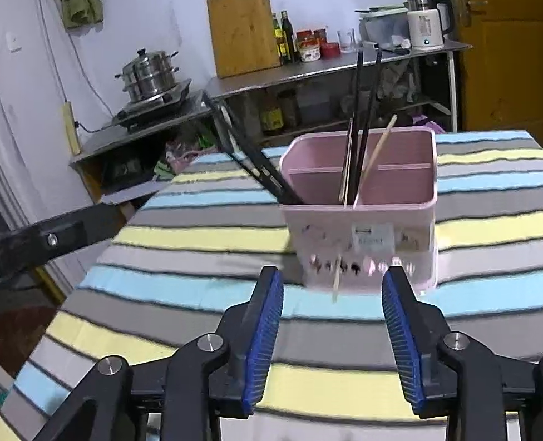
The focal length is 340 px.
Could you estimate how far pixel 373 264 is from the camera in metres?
0.321

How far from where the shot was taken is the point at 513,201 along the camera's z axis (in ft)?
1.198

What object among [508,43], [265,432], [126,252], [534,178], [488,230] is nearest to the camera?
[265,432]

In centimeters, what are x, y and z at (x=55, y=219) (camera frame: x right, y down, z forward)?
(-10.6, 0.2, 14.3)

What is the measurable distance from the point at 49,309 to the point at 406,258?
5.989 feet

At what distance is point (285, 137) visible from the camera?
175.5cm

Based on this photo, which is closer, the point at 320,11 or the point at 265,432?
the point at 265,432

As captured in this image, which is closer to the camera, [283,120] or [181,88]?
[181,88]

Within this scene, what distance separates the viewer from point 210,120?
1356 mm

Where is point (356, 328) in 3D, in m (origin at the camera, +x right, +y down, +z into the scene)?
(0.078, 0.105, 0.310)

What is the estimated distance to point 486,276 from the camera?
297 mm

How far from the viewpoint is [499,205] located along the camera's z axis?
1.213 ft

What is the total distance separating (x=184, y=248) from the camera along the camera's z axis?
500 mm

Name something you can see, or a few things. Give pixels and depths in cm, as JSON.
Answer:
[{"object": "kettle", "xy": [426, 21], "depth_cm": 112.3}, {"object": "cutting board", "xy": [243, 30], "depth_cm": 148.8}, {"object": "steel counter", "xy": [332, 68], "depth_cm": 124.4}, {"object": "steamer pot", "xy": [149, 74], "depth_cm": 132.7}]

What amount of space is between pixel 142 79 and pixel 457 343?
1.538 metres

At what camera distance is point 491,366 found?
0.062 meters

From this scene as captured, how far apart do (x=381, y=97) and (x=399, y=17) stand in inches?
16.94
